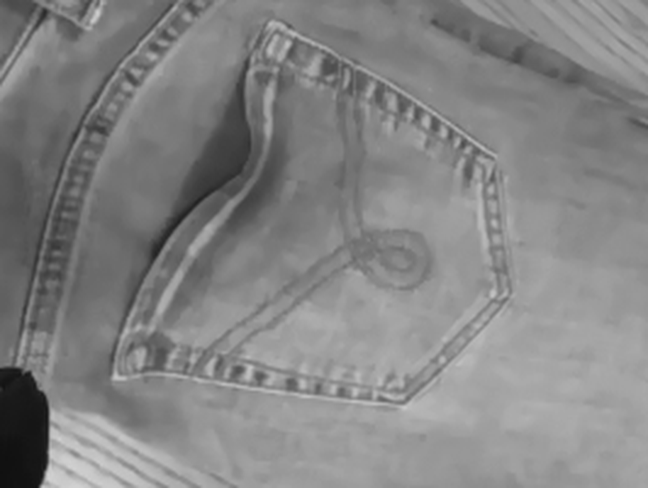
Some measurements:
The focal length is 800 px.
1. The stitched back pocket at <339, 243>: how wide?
approx. 13.6 cm
